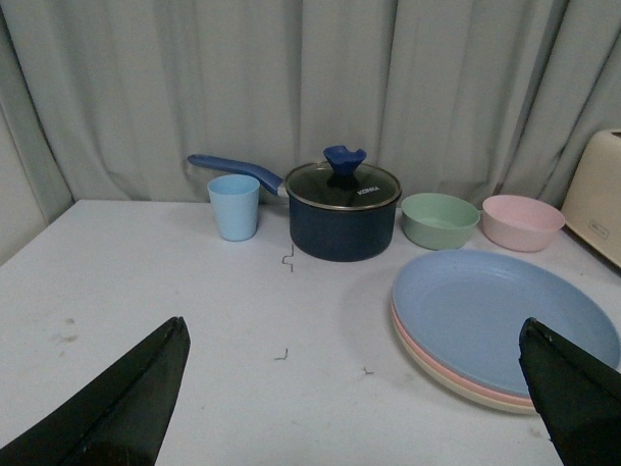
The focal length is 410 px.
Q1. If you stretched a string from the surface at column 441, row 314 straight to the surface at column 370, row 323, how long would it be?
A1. Between the surface at column 441, row 314 and the surface at column 370, row 323, the distance is 84 mm.

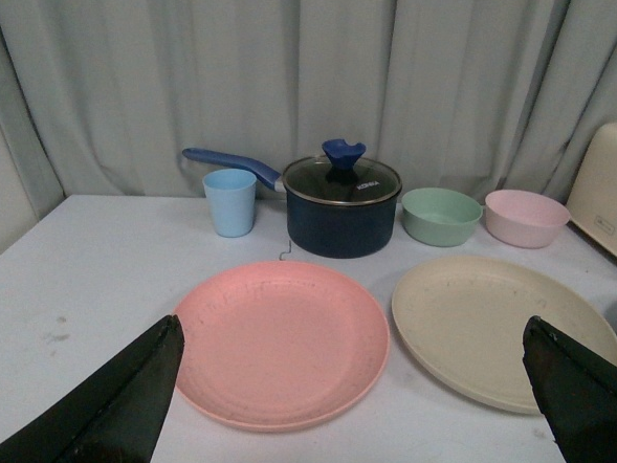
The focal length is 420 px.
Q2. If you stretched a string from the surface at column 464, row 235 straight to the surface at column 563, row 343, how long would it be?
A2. Between the surface at column 464, row 235 and the surface at column 563, row 343, the distance is 548 mm.

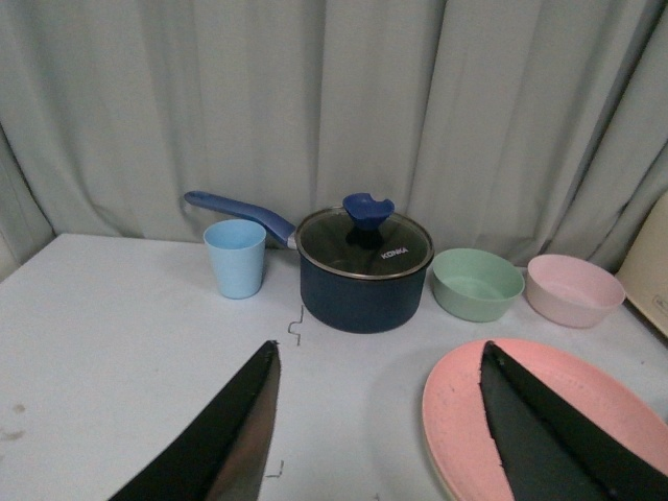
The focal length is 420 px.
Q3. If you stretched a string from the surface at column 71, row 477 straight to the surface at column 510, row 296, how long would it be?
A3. Between the surface at column 71, row 477 and the surface at column 510, row 296, the distance is 507 mm.

